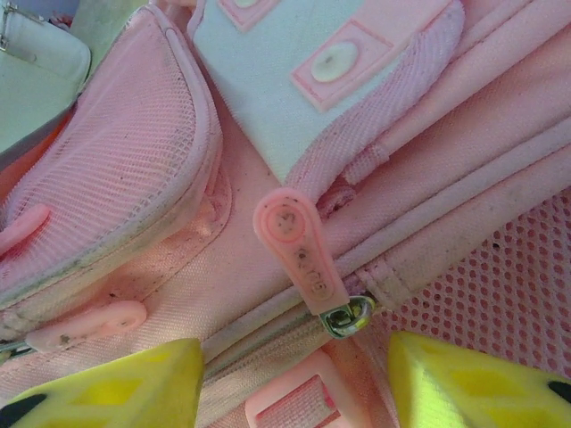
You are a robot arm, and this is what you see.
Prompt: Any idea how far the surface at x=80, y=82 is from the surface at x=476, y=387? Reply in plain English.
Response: Straight-line distance, the surface at x=80, y=82 to the surface at x=476, y=387: 52.4 centimeters.

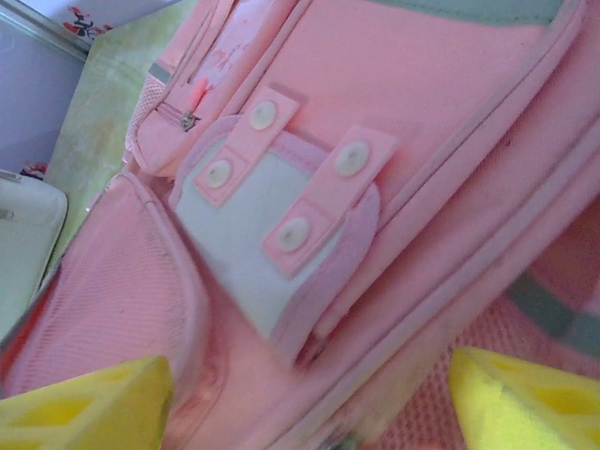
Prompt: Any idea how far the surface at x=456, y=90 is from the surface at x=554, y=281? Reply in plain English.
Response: Straight-line distance, the surface at x=456, y=90 to the surface at x=554, y=281: 6.6 centimeters.

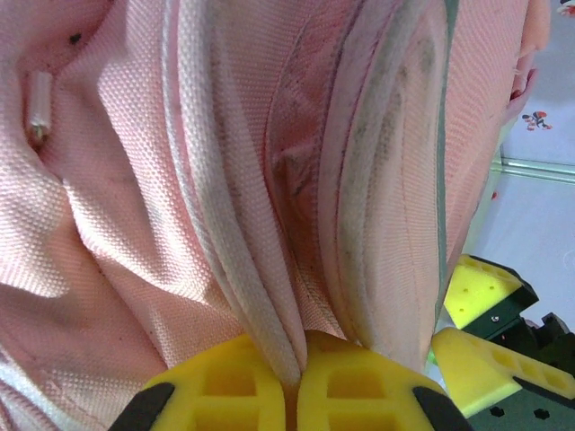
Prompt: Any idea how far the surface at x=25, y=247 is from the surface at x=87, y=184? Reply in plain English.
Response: Straight-line distance, the surface at x=25, y=247 to the surface at x=87, y=184: 1.7 centimeters.

